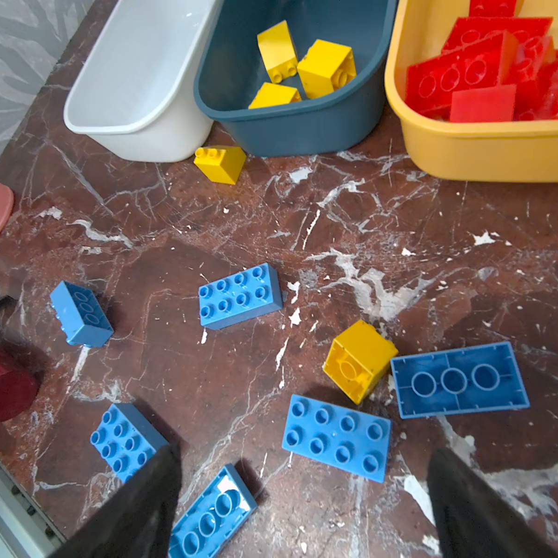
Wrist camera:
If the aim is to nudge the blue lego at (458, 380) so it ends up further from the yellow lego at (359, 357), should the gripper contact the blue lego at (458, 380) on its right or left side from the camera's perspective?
Left
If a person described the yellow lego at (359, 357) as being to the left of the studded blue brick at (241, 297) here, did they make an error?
Yes
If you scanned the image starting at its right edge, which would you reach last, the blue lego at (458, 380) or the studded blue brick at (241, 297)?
The studded blue brick
